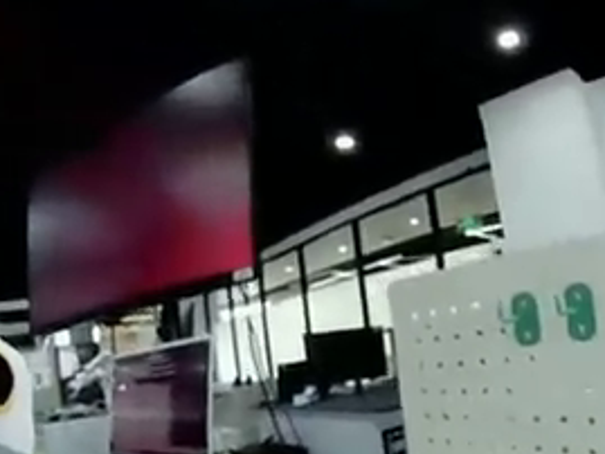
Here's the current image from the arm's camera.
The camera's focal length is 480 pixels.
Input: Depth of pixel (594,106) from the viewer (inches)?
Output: 100.5 inches
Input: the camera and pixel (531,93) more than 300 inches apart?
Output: no
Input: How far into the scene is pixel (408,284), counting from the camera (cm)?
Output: 47.5 centimetres
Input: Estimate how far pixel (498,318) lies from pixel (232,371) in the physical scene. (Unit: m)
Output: 6.415 metres
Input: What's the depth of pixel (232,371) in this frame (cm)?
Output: 639.1 centimetres
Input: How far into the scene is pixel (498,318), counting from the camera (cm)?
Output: 38.0 centimetres
